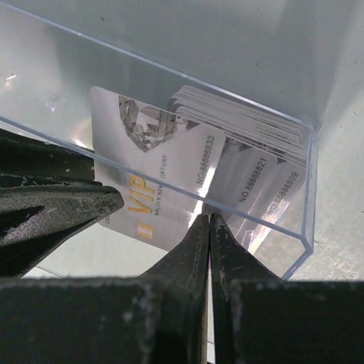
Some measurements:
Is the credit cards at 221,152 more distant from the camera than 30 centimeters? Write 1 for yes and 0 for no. 0
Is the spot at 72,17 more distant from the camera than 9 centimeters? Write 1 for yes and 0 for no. 1
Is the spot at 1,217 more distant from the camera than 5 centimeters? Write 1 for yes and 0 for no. 1
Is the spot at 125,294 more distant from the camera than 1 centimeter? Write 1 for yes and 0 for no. 1
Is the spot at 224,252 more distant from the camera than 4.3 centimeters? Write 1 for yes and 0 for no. 1
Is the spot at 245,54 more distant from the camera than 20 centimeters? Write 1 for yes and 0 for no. 0
